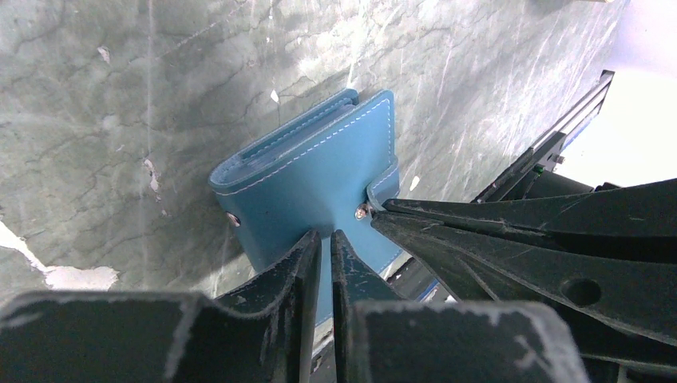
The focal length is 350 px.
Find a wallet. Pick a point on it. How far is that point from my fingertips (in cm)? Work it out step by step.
Where the fingertips would meet: pixel (323, 234), depth ≈ 14.9 cm
Wallet: pixel (294, 185), depth ≈ 12.5 cm
Forward = object depth - fingertip depth = 12.5 - 14.9 = -2.4 cm
Right of the fingertips ≈ -0.9 cm
Down from the fingertips ≈ -2.0 cm
Total distance = √(forward² + right² + down²) = √((-2.4)² + (-0.9)² + (-2.0)²) = 3.3 cm
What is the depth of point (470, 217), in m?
0.129
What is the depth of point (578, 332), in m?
0.114
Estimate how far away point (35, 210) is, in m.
0.088
